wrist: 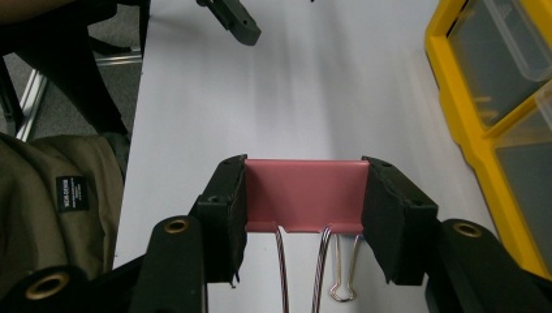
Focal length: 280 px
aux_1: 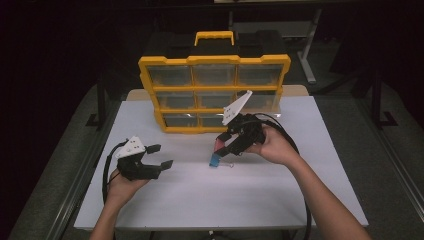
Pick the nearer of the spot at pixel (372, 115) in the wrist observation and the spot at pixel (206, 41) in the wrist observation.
the spot at pixel (372, 115) in the wrist observation
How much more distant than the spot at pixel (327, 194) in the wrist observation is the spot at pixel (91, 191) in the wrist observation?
26.0 cm
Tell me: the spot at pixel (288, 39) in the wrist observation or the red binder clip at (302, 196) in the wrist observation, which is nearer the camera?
the red binder clip at (302, 196) in the wrist observation
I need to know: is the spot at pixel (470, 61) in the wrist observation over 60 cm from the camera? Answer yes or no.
no
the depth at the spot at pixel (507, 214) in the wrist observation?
21.4 cm
